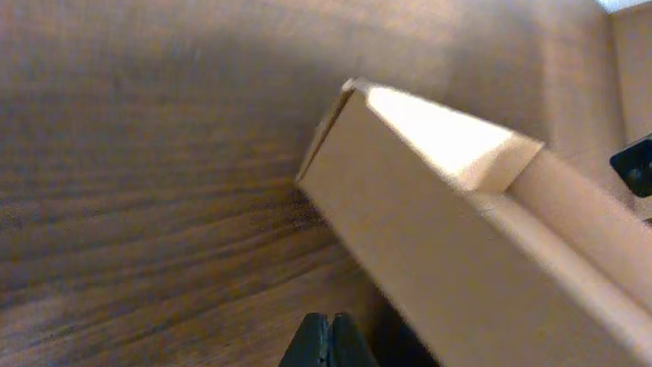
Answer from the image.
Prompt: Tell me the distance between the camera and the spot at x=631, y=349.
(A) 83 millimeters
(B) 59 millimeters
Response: A

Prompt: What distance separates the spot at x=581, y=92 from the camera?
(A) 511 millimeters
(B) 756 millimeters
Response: A

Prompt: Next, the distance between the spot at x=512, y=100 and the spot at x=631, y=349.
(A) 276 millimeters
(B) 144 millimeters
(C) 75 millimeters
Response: A

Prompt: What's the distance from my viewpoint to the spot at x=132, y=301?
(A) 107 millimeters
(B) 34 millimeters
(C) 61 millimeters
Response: A

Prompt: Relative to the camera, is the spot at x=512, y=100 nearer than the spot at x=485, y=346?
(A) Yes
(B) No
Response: B

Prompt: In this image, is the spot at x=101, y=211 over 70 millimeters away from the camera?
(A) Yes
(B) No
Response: A

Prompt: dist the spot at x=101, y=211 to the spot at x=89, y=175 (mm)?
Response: 9 millimeters

